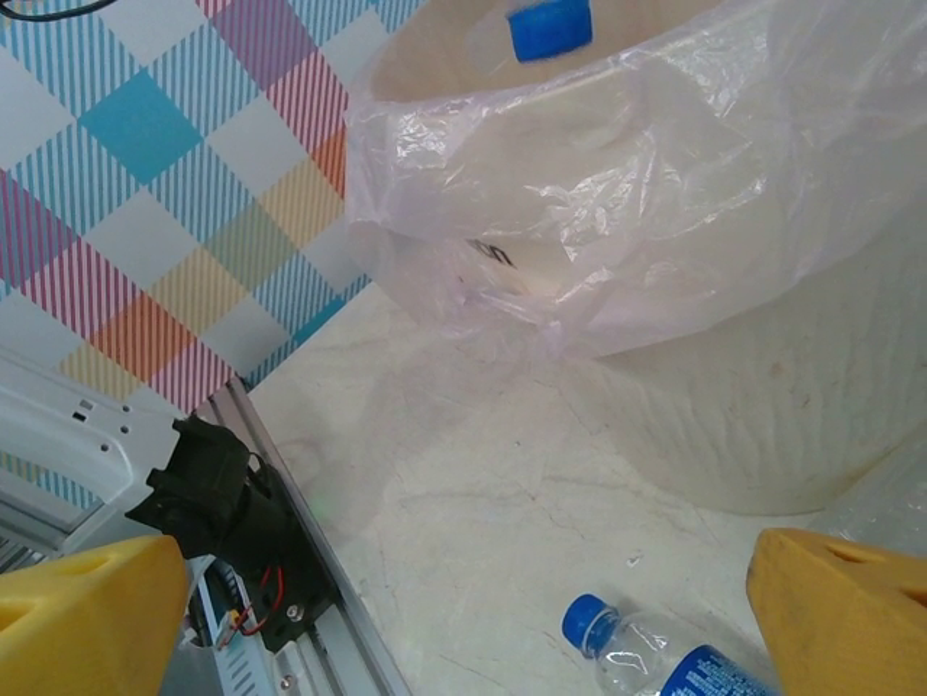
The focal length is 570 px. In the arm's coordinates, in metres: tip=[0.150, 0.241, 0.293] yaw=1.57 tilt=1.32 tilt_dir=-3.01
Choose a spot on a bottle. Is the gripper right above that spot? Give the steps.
Bottle: pixel (645, 653)
Spot straight below the gripper: below the image
Gap right in the image ≈ -0.014 m
Gap up in the image ≈ 0.060 m
Image right, in the arm's axes = (cos(yaw), sin(yaw)) = (cos(1.57), sin(1.57)) = (0.001, 1.000)
Image up, in the arm's axes = (-sin(yaw), cos(yaw)) = (-1.000, 0.001)
Move = gap right × image right + gap up × image up = -0.014 × (0.001, 1.000) + 0.060 × (-1.000, 0.001) = (-0.060, -0.014) m
Goal = tip + move = (0.150, 0.241) + (-0.060, -0.014) = (0.090, 0.227) m
Length of the move = √((-0.060)² + (-0.014)²) = 0.062 m
Lined up (within 0.02 m)? 0.062 ≥ 0.02, so no
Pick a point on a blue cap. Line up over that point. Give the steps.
Blue cap: pixel (590, 622)
Spot straight below the gripper: below the image
Gap right in the image ≈ -0.042 m
Gap up in the image ≈ 0.084 m
Image right, in the arm's axes = (cos(yaw), sin(yaw)) = (cos(1.57), sin(1.57)) = (0.001, 1.000)
Image up, in the arm's axes = (-sin(yaw), cos(yaw)) = (-1.000, 0.001)
Move = gap right × image right + gap up × image up = -0.042 × (0.001, 1.000) + 0.084 × (-1.000, 0.001) = (-0.084, -0.042) m
Goal = tip + move = (0.150, 0.241) + (-0.084, -0.042) = (0.066, 0.199) m
Length of the move = √((-0.084)² + (-0.042)²) = 0.094 m
Already lined up (within 0.02 m)? 0.094 ≥ 0.02, so no
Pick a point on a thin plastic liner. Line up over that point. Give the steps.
Thin plastic liner: pixel (606, 199)
Spot straight below the gripper: below the image
Gap right in the image ≈ 0.041 m
Gap up in the image ≈ 0.106 m
Image right, in the arm's axes = (cos(yaw), sin(yaw)) = (cos(1.57), sin(1.57)) = (0.001, 1.000)
Image up, in the arm's axes = (-sin(yaw), cos(yaw)) = (-1.000, 0.001)
Move = gap right × image right + gap up × image up = 0.041 × (0.001, 1.000) + 0.106 × (-1.000, 0.001) = (-0.106, 0.041) m
Goal = tip + move = (0.150, 0.241) + (-0.106, 0.041) = (0.044, 0.282) m
Length of the move = √((-0.106)² + 0.041²) = 0.114 m
Already lined up (within 0.02 m)? 0.114 ≥ 0.02, so no
